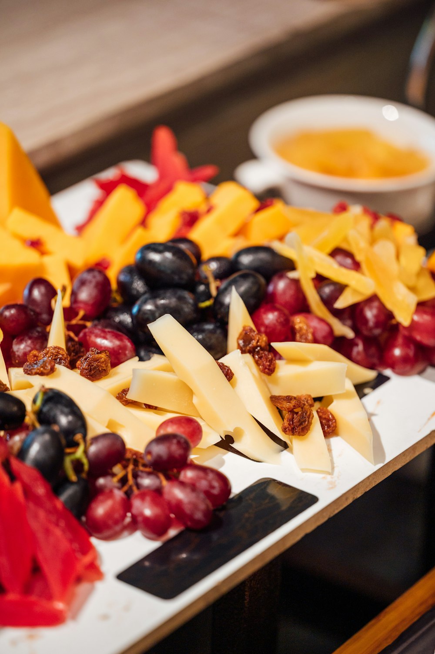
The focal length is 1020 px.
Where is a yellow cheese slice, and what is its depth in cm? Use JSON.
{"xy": [212, 390], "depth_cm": 38.0}
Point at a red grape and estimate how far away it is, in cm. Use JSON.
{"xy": [108, 343], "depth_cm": 40.5}
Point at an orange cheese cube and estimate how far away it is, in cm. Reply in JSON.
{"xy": [112, 223], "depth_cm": 50.7}
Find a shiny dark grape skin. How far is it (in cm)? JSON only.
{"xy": [164, 306], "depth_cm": 40.9}
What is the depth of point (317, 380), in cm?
39.9
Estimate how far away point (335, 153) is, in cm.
62.8
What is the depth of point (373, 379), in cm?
43.9
